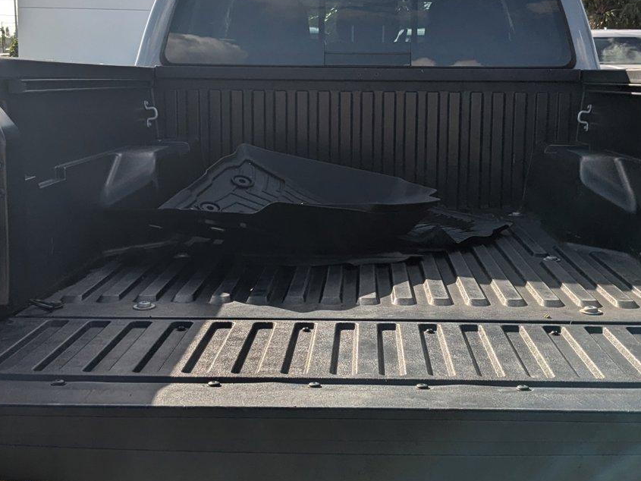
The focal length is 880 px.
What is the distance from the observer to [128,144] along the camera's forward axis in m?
3.50

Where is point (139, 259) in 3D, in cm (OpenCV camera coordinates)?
(-66, 7, 326)

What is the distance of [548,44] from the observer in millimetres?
3954

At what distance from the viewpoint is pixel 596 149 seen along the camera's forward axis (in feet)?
11.6

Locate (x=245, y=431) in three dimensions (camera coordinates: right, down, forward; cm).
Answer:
(-16, 42, 194)

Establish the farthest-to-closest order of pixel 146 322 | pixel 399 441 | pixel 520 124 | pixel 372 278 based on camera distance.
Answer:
pixel 520 124, pixel 372 278, pixel 146 322, pixel 399 441

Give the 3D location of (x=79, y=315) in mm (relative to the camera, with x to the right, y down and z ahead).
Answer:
(-693, 217, 2583)

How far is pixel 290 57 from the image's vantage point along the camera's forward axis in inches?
158

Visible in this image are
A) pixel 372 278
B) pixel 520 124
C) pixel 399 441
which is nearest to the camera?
pixel 399 441

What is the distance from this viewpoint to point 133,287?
9.45 feet

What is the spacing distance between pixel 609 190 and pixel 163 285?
1653mm

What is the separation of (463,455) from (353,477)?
0.81 ft

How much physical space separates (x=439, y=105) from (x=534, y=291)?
128 cm

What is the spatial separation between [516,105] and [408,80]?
48cm

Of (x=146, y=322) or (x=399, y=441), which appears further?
(x=146, y=322)

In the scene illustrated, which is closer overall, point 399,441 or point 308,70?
point 399,441

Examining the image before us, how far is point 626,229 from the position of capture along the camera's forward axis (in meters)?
3.18

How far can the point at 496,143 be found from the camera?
3816mm

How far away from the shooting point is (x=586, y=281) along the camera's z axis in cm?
288

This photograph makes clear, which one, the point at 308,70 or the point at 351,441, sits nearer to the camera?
the point at 351,441

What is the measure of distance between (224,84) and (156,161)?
2.08ft

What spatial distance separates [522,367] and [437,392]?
0.90 ft

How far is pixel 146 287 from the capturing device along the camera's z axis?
9.49ft
